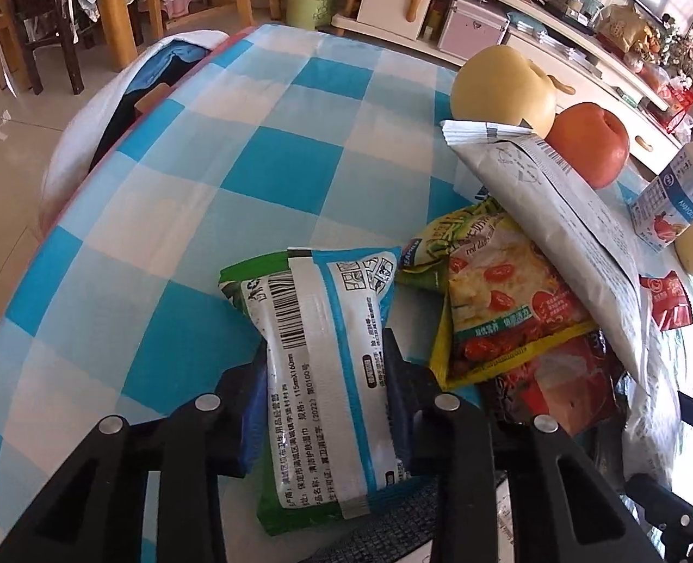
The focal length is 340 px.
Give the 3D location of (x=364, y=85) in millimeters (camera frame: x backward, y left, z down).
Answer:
(-227, -16, -152)

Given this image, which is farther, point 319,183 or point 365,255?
point 319,183

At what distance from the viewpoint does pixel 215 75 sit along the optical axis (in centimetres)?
20.2

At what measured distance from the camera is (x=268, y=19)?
3.680 ft

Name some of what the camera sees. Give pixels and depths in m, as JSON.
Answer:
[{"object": "yellow-green snack bag", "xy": [502, 302], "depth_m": 0.118}, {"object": "blue-and-white checked cloth", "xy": [235, 161], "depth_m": 0.170}, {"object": "red wrapper", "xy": [561, 389], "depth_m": 0.125}]

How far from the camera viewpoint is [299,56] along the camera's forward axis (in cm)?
23.4

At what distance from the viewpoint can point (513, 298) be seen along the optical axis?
0.117m

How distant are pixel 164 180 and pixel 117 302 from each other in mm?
72

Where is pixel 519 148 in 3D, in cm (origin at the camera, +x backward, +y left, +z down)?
(-12.8, -7.9, -5.8)

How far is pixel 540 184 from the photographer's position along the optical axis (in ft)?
0.385

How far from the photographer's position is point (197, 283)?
0.449 feet

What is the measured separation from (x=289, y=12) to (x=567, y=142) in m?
1.387

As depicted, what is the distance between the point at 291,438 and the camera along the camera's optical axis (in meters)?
0.097

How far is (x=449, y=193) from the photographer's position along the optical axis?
189 millimetres

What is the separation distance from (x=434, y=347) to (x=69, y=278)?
0.173 m

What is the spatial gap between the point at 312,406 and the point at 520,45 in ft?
4.407

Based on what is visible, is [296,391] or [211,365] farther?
[211,365]

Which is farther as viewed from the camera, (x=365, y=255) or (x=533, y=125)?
(x=533, y=125)
